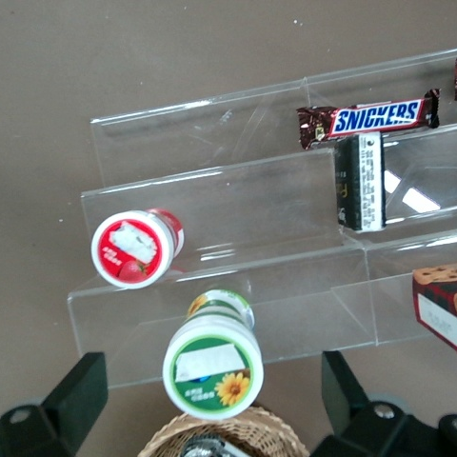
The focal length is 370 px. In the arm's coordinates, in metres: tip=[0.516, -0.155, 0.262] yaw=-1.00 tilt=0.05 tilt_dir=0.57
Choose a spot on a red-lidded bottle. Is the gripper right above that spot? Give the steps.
Red-lidded bottle: pixel (134, 248)
Spot straight below the gripper: (222, 315)
Offset right in the picture ~ -0.062 m
Offset up in the picture ~ 0.033 m
Picture right, in the arm's axes = (cos(yaw), sin(yaw)) = (cos(-1.00), sin(-1.00)) = (0.540, -0.841)
Picture up, in the arm's axes = (-sin(yaw), cos(yaw)) = (0.841, 0.540)
Move = offset right * picture right + offset up * picture up = -0.062 * (0.540, -0.841) + 0.033 * (0.841, 0.540) = (-0.006, 0.070) m
New position = tip + move = (0.516, -0.155) + (-0.006, 0.070) = (0.510, -0.085) m
Distance to move = sqrt((-0.006)**2 + 0.070**2) = 0.070 m
Lined up (within 0.02 m)? 0.070 >= 0.02, so no
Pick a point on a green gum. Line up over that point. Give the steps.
Green gum: pixel (214, 366)
Spot straight below the gripper: (222, 315)
Offset right in the picture ~ -0.004 m
Offset up in the picture ~ -0.023 m
Picture right, in the arm's axes = (cos(yaw), sin(yaw)) = (cos(-1.00), sin(-1.00)) = (0.540, -0.841)
Picture up, in the arm's axes = (-sin(yaw), cos(yaw)) = (0.841, 0.540)
Move = offset right * picture right + offset up * picture up = -0.004 * (0.540, -0.841) + (-0.023) * (0.841, 0.540) = (-0.022, -0.009) m
New position = tip + move = (0.516, -0.155) + (-0.022, -0.009) = (0.494, -0.164) m
Distance to move = sqrt((-0.022)**2 + (-0.009)**2) = 0.024 m
Lined up to begin with (within 0.02 m)? 0.024 >= 0.02, so no
